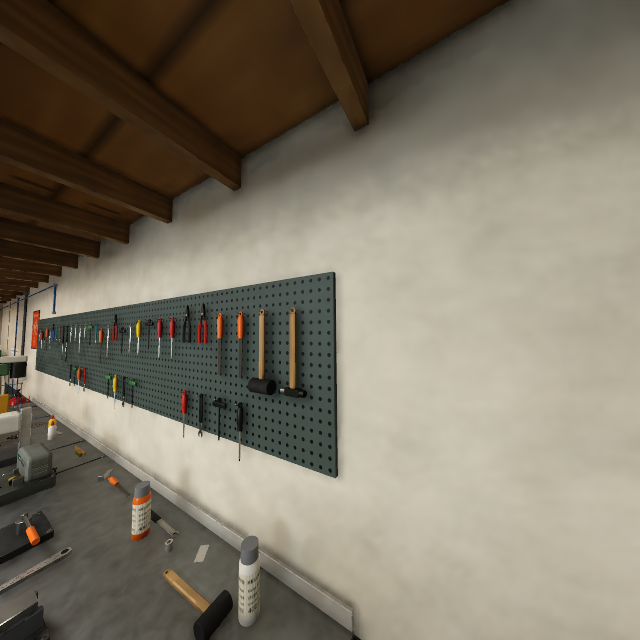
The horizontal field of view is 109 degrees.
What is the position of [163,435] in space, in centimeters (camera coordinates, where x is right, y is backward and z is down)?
(-88.7, -127.3, 65.5)

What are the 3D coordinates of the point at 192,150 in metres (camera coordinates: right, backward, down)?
(-0.473, -0.834, -0.629)

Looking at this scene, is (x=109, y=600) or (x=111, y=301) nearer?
(x=109, y=600)

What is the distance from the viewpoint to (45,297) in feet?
9.556

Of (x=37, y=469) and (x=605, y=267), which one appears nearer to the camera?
(x=605, y=267)

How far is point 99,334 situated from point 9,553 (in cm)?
125.3

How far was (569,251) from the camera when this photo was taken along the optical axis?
474mm

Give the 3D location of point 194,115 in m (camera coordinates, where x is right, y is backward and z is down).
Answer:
(-0.462, -0.827, -0.753)

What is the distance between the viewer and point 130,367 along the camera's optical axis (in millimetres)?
1489

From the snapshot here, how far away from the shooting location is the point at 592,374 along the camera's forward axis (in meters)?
0.450

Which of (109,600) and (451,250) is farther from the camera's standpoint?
(109,600)

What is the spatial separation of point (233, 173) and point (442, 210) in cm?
88.2

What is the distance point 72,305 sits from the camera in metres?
2.286

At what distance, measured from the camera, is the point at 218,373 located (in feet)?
3.230

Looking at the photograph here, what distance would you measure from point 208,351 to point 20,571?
3.302ft

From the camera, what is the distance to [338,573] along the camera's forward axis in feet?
2.309

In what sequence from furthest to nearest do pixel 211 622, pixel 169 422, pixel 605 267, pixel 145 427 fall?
pixel 145 427
pixel 169 422
pixel 211 622
pixel 605 267

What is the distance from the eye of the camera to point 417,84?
0.648 metres

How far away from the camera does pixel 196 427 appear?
1.087 metres

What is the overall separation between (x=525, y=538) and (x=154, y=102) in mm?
1557

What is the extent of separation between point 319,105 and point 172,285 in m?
1.135

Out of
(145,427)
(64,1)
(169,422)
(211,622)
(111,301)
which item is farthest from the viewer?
(111,301)

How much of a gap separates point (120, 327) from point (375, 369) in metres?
1.843
